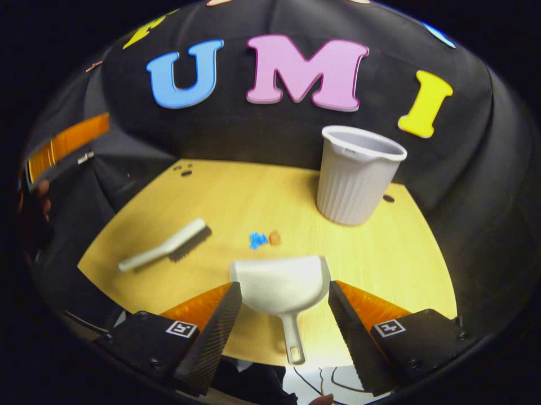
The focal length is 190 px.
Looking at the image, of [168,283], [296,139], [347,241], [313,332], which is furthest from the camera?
[296,139]

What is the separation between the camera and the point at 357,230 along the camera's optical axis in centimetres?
37.0

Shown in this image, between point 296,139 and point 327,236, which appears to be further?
point 296,139

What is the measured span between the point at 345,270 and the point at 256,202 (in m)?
0.274

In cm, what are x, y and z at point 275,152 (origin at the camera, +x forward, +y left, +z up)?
(52.3, -1.3, 17.2)

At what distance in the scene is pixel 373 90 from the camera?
281 millimetres

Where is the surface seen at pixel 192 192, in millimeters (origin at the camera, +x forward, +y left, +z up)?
(480, 223, 34)

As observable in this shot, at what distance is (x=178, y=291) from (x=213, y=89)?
529 millimetres

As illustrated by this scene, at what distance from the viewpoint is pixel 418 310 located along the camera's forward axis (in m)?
0.189

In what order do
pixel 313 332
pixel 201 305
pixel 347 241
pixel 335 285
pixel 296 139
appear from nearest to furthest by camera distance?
1. pixel 201 305
2. pixel 335 285
3. pixel 313 332
4. pixel 347 241
5. pixel 296 139

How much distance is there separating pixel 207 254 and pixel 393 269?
378 millimetres

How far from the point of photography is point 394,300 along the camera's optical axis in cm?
22.2

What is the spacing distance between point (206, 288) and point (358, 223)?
1.138 ft

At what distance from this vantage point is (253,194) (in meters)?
0.469

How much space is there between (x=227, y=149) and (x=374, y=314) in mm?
581

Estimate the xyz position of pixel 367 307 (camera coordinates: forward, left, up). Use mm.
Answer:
(80, -57, -72)

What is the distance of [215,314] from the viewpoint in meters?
0.081

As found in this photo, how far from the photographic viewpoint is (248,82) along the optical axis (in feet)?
1.126

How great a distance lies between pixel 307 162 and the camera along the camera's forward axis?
52.8cm

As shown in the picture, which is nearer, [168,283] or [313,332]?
[313,332]

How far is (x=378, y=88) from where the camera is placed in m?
0.271

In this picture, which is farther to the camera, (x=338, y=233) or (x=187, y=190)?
(x=187, y=190)

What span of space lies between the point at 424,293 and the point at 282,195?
1.433 ft
